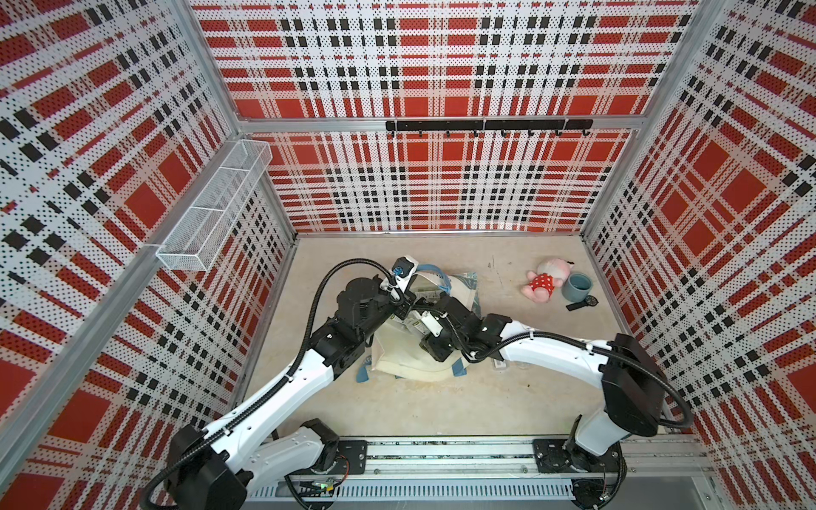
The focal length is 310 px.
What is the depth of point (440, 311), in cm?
63.1
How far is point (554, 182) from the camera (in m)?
1.11
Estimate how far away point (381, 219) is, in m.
1.26
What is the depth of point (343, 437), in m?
0.78
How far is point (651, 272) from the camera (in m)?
0.92
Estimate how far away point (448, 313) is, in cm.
62.1
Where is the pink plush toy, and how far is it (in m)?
(548, 276), 1.018 m
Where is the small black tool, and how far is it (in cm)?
(590, 300), 103.2 cm
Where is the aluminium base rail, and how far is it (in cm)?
(394, 473), 73.7 cm
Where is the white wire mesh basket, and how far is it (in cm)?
(243, 171), 79.2 cm
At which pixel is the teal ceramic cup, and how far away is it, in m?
(579, 285), 1.033 m
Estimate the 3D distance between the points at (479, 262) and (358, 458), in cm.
71.2
